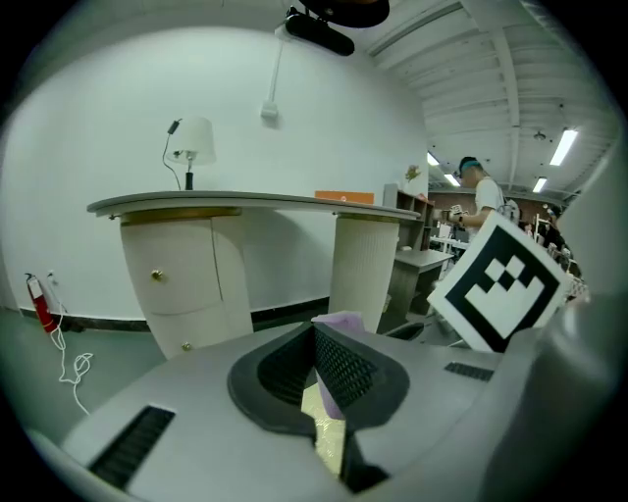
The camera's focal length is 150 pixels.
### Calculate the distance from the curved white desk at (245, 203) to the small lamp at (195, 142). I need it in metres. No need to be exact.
Somewhere around 0.45 m.

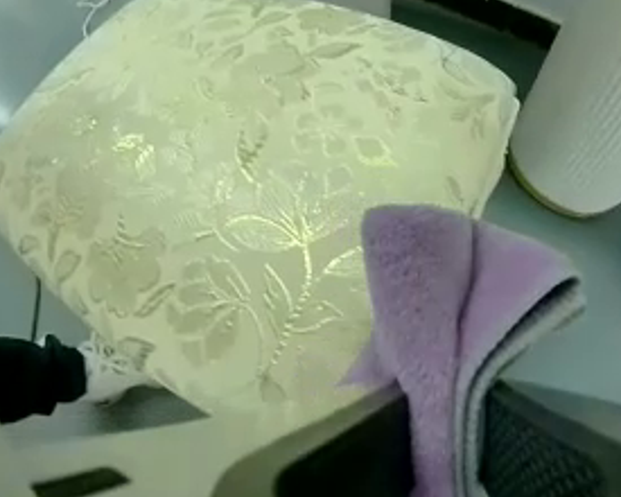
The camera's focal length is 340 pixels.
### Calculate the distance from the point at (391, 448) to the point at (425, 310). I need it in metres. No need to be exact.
Somewhere around 0.04 m.

